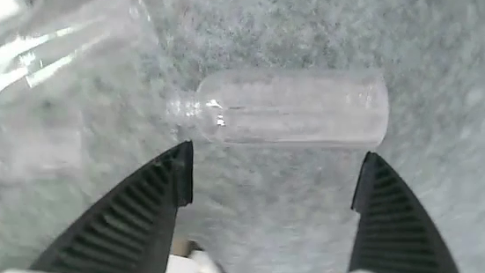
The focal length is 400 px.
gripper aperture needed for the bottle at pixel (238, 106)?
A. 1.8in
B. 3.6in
A
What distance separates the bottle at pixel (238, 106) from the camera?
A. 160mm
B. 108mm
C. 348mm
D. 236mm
D
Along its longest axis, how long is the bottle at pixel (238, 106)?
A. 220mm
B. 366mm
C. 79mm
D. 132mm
D
